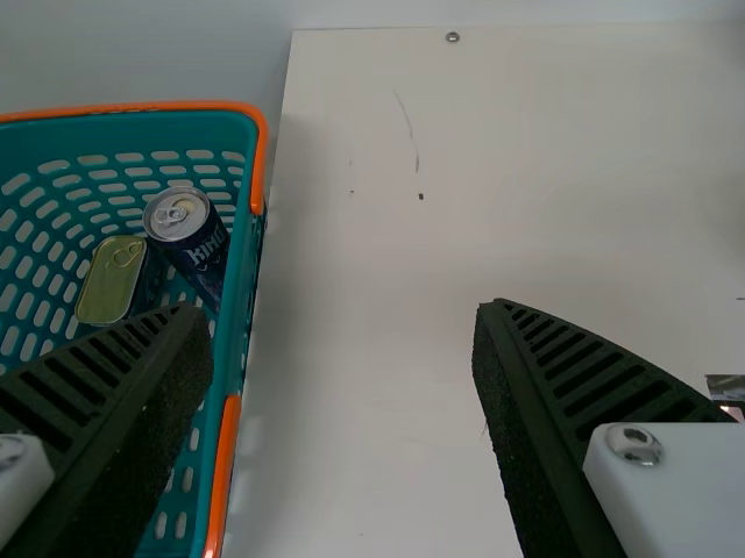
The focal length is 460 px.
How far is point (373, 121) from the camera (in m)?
0.423
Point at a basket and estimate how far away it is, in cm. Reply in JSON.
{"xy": [82, 169], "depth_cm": 42.9}
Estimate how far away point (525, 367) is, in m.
0.092
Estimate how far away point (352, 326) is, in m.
0.332
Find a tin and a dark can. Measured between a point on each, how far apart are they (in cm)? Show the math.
Tin: at (122, 281), depth ≈ 46.1 cm
Dark can: at (182, 221), depth ≈ 36.4 cm
Gap across the image ≈ 11.4 cm
Depth gap = 46.1 - 36.4 = 9.7 cm
Total distance = sqrt(gap across the image^2 + depth gap^2) = sqrt(11.4^2 + 9.7^2) = 15.0 cm
